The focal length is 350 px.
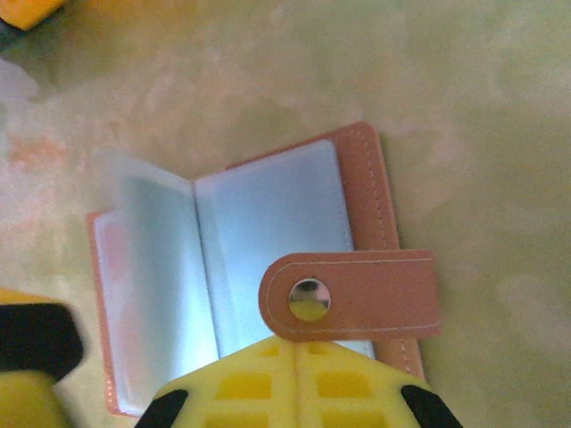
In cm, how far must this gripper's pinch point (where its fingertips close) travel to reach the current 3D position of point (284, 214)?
4.1

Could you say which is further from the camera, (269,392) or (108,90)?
(108,90)

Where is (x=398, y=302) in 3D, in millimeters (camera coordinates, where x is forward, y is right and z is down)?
(83, 27, 21)

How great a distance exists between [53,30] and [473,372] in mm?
276

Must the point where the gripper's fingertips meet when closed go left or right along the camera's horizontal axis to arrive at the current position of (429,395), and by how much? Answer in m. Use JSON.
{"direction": "right", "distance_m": 0.023}

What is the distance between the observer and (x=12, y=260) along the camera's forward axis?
0.826 ft

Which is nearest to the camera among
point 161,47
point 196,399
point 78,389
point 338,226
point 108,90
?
point 196,399

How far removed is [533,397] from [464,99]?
0.079 meters

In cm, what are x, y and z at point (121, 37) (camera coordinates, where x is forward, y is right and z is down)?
(17.5, -8.5, -9.0)

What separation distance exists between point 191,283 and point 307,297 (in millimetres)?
55

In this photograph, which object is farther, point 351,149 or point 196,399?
point 351,149

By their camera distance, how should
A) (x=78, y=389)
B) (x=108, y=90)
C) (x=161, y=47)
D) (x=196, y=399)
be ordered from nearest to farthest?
(x=196, y=399)
(x=161, y=47)
(x=108, y=90)
(x=78, y=389)

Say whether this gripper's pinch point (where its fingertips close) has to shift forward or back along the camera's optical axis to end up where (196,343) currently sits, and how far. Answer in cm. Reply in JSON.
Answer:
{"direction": "forward", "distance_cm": 2.3}

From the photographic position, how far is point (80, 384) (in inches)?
8.00

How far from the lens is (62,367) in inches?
3.23

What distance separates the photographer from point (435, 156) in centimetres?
9.8

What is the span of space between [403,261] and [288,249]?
0.129 ft

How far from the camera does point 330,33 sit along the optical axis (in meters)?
0.114

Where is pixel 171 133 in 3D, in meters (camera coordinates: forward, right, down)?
(0.156, -0.052, -0.037)

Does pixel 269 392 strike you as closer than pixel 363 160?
Yes

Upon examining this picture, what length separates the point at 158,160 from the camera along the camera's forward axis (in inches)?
6.37

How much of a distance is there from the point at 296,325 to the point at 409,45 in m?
0.084

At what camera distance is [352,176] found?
0.107 metres

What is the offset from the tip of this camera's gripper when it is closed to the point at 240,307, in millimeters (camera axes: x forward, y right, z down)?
(26, -18, -5)

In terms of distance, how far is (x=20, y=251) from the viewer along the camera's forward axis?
0.244 m

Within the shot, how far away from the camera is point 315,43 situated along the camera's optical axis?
117 millimetres

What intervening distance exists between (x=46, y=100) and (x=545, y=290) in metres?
0.271
